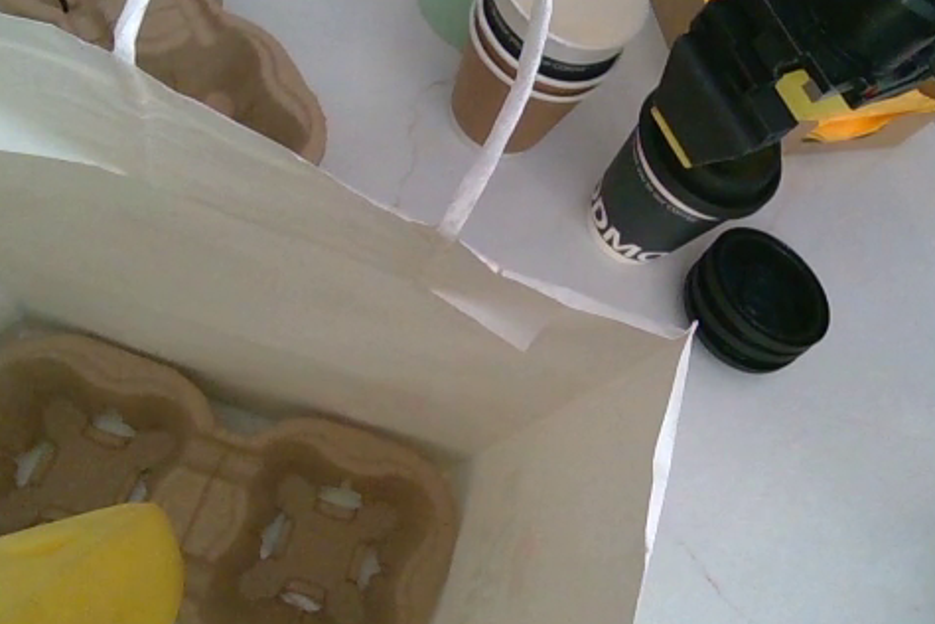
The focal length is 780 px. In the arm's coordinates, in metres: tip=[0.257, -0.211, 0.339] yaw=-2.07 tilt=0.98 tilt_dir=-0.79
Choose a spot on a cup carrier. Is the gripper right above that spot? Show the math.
Cup carrier: at (217, 514)
Where the gripper would land: (302, 620)
Gap right in the image: about -0.041 m
Gap up in the image: about 0.039 m
Image right, in the arm's axes = (cos(yaw), sin(yaw)) = (cos(-2.07), sin(-2.07)) = (-0.479, -0.878)
Image up, in the arm's axes = (-sin(yaw), cos(yaw)) = (0.878, -0.479)
Move = gap right * image right + gap up * image up = -0.041 * (-0.479, -0.878) + 0.039 * (0.878, -0.479) = (0.054, 0.017) m
New position = tip + move = (0.257, -0.211) + (0.054, 0.017) = (0.311, -0.194) m
Length of the move = sqrt(0.054^2 + 0.017^2) = 0.057 m
Lined up (within 0.02 m)? 0.057 >= 0.02, so no
